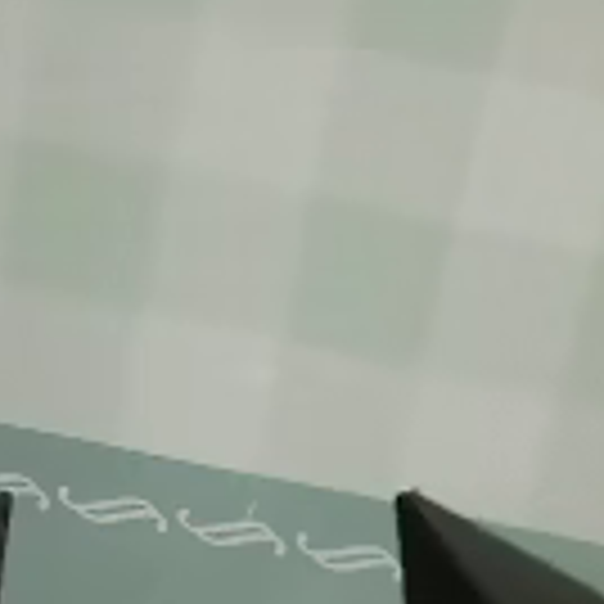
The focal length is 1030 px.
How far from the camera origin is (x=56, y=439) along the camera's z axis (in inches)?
12.05

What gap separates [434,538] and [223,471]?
145 millimetres

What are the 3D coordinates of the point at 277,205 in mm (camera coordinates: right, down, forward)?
(-7, -28, 296)

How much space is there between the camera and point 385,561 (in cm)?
32.2

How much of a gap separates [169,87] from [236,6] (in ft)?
0.093

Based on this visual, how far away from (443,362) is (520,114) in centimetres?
7.4

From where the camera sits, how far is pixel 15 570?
12.35 inches

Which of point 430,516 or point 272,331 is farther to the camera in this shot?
point 272,331

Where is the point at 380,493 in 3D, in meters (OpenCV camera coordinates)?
(0.024, 0.058, 0.317)

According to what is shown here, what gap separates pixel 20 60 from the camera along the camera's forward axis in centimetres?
28.1

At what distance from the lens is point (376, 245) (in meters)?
0.300

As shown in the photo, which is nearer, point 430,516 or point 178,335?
point 430,516

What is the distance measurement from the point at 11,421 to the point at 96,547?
1.89 inches

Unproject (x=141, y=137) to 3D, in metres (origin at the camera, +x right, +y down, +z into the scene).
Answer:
(-0.045, -0.046, 0.288)

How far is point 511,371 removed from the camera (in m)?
0.312

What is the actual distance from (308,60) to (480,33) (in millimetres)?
47

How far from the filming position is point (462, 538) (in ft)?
0.563

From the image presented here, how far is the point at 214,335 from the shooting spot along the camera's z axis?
0.303m

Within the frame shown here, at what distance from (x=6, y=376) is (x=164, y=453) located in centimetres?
5.3

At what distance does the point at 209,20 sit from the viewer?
0.282m
